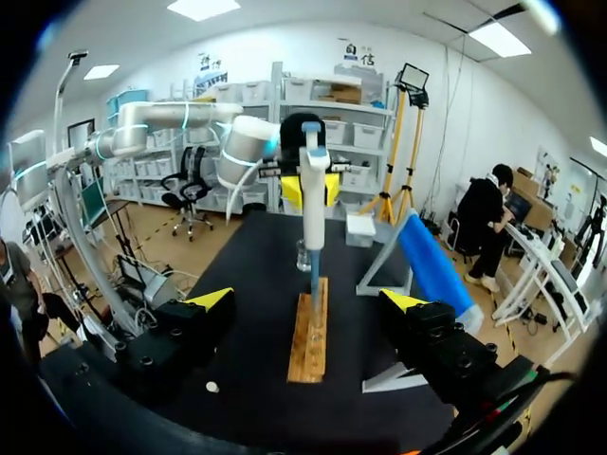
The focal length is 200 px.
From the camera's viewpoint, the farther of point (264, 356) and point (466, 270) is point (466, 270).
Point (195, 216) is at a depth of 2.32 metres.
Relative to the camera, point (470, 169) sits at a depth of 2.07 metres.
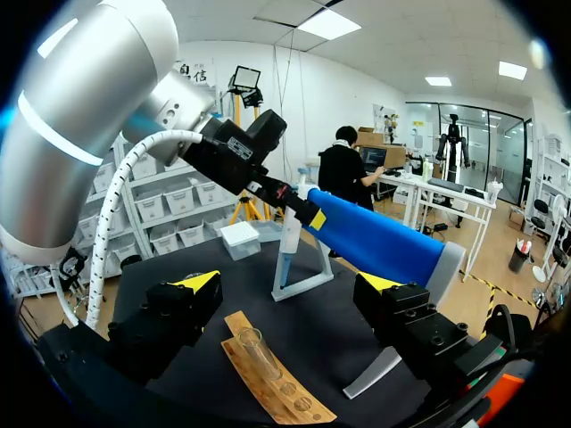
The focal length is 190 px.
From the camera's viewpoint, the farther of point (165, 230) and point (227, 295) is point (165, 230).
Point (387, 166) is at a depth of 2.86 metres.
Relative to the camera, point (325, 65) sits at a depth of 2.58 metres.
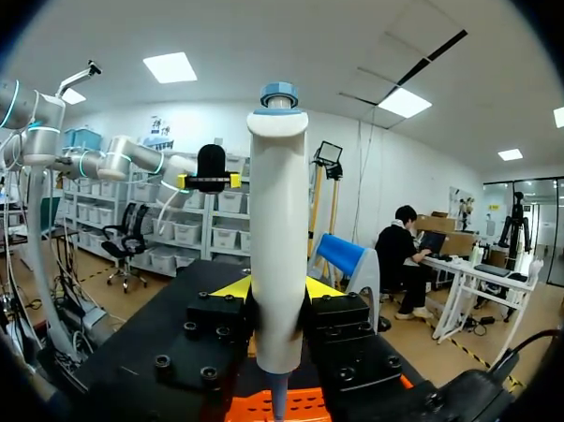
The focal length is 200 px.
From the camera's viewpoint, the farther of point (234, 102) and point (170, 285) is point (234, 102).
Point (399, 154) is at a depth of 2.95 metres.
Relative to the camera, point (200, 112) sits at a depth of 2.57 metres.
